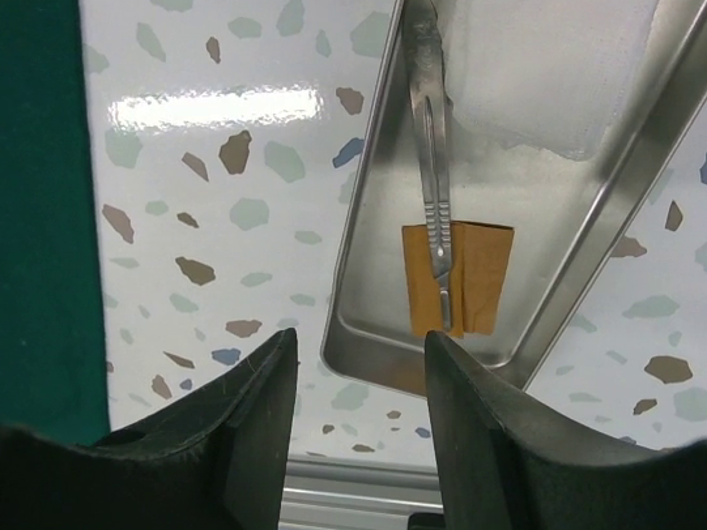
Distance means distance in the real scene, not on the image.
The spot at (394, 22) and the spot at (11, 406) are 356 mm apart.
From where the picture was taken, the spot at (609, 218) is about 190 mm away.
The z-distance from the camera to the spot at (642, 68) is 159 mm.
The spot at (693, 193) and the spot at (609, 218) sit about 28 mm from each other.
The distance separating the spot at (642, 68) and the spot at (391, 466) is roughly 250 mm.
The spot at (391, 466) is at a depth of 312 mm.
